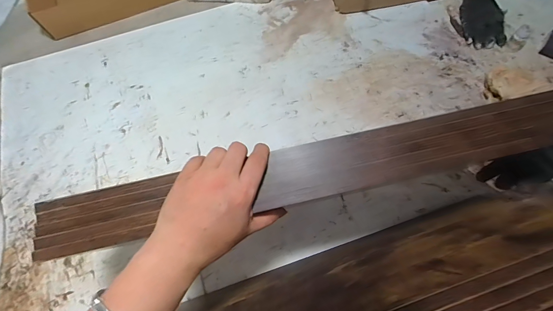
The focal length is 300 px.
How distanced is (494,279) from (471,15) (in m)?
0.687

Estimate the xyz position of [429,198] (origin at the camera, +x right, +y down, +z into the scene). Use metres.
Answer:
(0.290, 0.081, 0.550)

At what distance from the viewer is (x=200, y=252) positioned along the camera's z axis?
262 millimetres

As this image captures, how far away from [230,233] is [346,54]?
57.7 cm

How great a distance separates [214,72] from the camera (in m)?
0.718

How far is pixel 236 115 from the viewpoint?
664 mm

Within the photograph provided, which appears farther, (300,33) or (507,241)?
(300,33)

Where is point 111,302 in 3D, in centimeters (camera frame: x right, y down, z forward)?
(-12.3, 11.0, 22.7)

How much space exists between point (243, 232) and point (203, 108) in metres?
0.452

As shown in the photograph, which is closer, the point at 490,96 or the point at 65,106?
the point at 490,96

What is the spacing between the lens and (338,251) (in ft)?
1.669

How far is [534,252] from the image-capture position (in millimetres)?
266

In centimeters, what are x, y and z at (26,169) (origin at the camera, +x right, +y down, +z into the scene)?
(-52.6, 2.9, 65.2)

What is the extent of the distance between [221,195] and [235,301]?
221 millimetres

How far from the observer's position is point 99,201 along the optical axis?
31.5 centimetres

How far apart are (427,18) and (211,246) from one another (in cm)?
76.8

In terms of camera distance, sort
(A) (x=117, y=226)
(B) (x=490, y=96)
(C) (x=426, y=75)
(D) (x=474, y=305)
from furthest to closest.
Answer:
1. (C) (x=426, y=75)
2. (B) (x=490, y=96)
3. (A) (x=117, y=226)
4. (D) (x=474, y=305)

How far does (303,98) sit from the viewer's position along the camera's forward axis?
2.193 ft

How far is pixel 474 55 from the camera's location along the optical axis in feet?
2.175

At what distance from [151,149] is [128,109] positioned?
0.411 ft

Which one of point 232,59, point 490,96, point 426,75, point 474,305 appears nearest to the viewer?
point 474,305

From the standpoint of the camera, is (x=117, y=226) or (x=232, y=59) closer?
(x=117, y=226)

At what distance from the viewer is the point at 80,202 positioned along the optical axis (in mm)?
316
